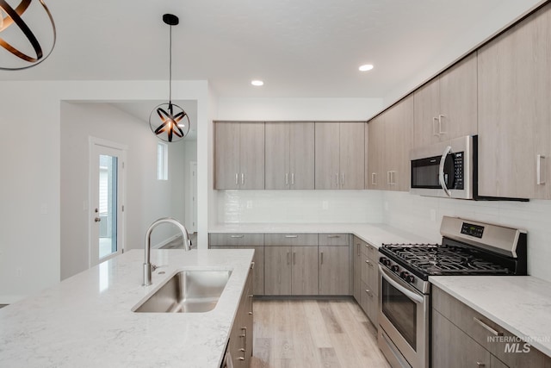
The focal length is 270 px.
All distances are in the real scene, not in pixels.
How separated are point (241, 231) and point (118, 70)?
2304mm

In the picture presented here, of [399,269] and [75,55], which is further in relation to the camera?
[75,55]

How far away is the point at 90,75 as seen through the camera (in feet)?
10.5

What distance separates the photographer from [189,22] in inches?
84.7

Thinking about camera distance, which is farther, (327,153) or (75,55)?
(327,153)

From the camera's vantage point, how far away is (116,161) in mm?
4734

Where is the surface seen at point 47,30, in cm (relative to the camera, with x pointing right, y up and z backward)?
(-187, 126, -225)

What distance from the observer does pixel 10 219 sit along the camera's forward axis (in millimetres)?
3447

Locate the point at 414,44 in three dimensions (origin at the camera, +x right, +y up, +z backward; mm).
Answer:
(1261, 1265, -2490)

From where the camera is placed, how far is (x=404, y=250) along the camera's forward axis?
7.50 ft

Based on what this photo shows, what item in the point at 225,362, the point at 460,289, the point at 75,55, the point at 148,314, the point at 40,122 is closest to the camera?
the point at 225,362

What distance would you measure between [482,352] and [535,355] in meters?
0.29

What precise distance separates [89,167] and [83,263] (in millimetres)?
1371

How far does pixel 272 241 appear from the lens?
11.3ft

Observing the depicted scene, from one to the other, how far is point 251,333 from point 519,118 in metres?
2.22

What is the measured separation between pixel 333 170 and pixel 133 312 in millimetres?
2999

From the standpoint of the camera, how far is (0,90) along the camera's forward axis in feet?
11.1

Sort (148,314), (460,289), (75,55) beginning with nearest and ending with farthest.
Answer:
(148,314) → (460,289) → (75,55)

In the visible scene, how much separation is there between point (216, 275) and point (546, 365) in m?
1.68

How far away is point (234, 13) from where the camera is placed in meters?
2.04

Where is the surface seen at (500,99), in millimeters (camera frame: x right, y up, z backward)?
(1264, 474, -1542)

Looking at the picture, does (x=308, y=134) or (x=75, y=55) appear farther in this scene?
(x=308, y=134)

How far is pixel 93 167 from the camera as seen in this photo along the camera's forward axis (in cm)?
414
